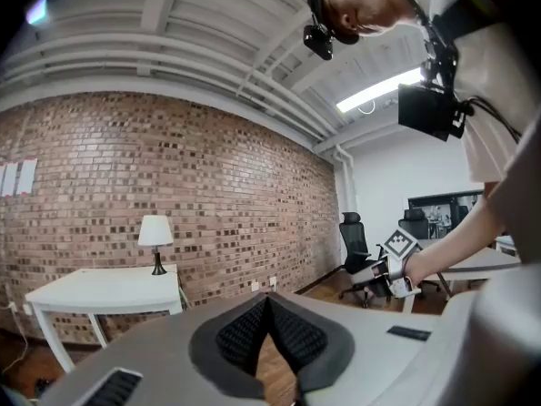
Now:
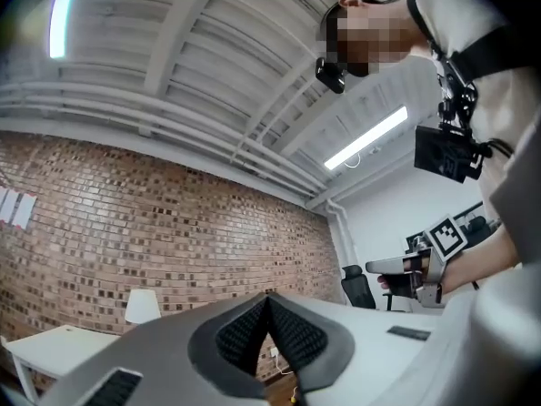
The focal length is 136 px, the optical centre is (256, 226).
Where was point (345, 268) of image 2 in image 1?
[344, 213]
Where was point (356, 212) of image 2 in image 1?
[363, 163]
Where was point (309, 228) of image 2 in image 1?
[314, 172]
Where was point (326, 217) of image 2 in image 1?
[333, 164]
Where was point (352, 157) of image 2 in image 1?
[366, 103]
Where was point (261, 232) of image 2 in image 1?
[266, 169]
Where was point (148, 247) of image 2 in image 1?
[157, 179]
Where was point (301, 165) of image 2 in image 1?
[312, 105]
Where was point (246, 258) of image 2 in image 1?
[252, 192]
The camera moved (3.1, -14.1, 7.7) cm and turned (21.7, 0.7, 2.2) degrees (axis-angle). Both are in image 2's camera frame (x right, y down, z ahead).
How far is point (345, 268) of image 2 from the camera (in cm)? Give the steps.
Same point in image 1: (344, 213)
Lens distortion: too large to triangulate
Depth: about 158.2 cm
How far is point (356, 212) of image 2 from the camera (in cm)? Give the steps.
Same point in image 1: (363, 163)
Lens distortion: too large to triangulate
Depth: about 229.0 cm
